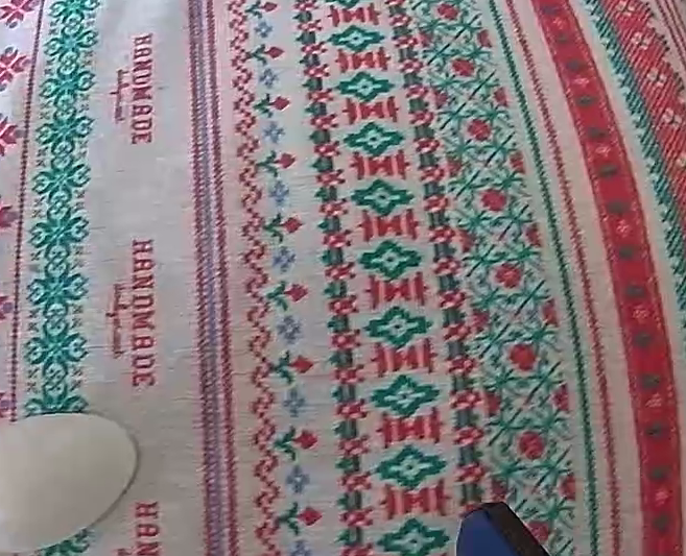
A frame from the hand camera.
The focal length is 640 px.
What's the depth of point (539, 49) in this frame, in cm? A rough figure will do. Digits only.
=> 19
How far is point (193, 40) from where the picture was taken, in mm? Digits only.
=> 190
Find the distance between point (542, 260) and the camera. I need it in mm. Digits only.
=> 169
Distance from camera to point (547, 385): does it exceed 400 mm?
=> no
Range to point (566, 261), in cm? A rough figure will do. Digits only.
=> 17
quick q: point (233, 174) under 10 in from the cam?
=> yes
